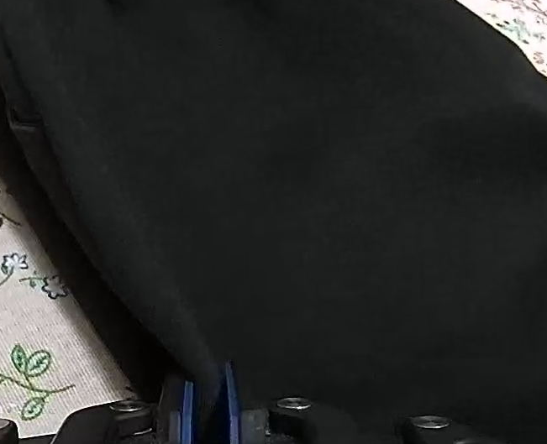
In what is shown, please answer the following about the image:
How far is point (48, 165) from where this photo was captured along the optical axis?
0.506 ft

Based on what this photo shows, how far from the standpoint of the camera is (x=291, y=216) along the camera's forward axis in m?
0.16

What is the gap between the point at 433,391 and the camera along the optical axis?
0.440ft

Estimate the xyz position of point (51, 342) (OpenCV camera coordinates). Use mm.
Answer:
(-53, 29, 143)

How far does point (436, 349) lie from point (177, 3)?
15.0 cm

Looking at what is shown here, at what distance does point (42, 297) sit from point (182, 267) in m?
0.04

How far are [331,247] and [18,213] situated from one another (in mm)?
88

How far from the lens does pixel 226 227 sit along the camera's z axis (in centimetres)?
15.4

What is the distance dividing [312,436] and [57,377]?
74mm

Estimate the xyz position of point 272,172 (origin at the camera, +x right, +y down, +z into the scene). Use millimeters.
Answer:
(0, -13, 167)

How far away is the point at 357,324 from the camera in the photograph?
0.469 feet

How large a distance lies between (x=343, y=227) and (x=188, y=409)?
7.1 centimetres

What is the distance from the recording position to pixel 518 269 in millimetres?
157

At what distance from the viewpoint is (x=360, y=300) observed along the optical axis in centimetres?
14.7

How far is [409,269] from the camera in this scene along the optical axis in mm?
154

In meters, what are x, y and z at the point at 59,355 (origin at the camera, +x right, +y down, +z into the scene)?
(-0.050, 0.032, 0.141)

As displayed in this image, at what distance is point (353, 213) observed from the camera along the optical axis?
0.16 metres
